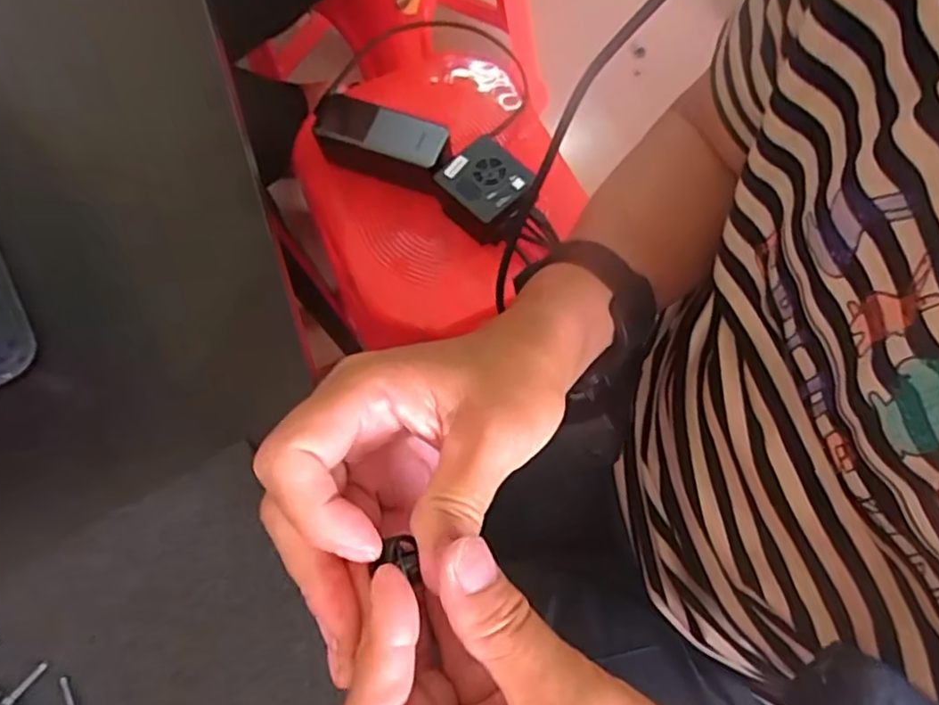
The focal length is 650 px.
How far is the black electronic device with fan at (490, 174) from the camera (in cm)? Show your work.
Opposite edges: (496, 140), (442, 202)
Real span ≈ 8.1 cm
Span in the image = √((496 - 442)² + (202 - 140)²) = 82 px
Distance = focal length · real span / span in the image = 650 · 8.1 / 82 = 64.2 cm
